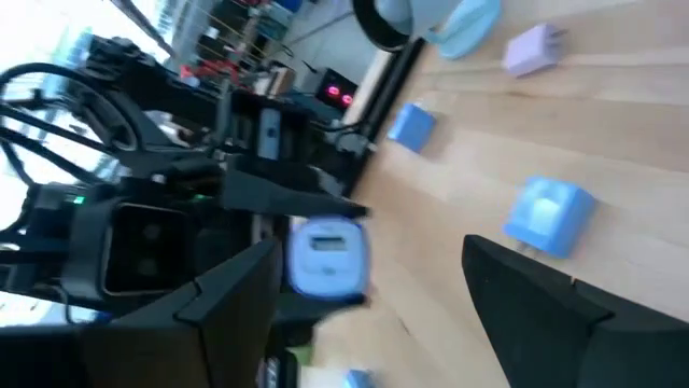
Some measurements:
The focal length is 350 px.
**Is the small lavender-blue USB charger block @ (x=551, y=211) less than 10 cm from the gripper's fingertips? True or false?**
False

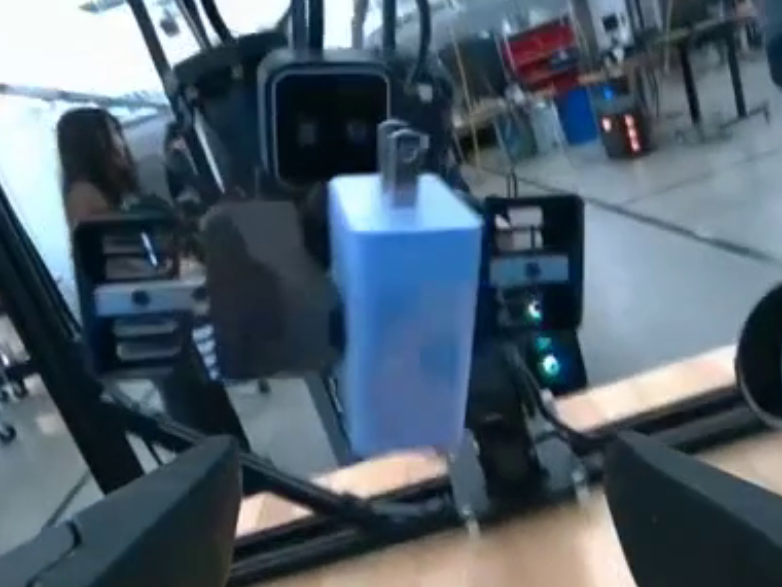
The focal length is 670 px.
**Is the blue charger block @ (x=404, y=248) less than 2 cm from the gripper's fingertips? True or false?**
False

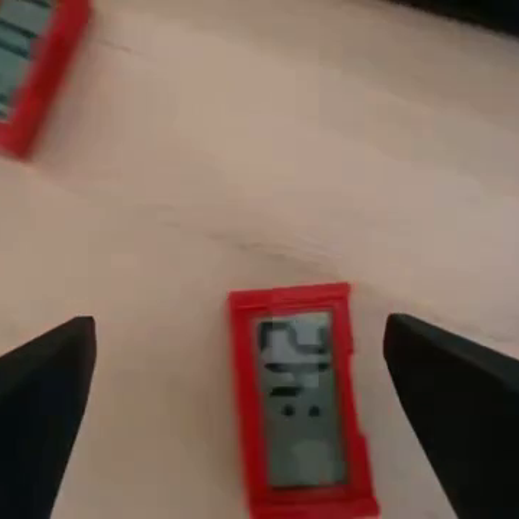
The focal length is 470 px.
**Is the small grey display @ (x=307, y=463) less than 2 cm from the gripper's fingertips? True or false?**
False

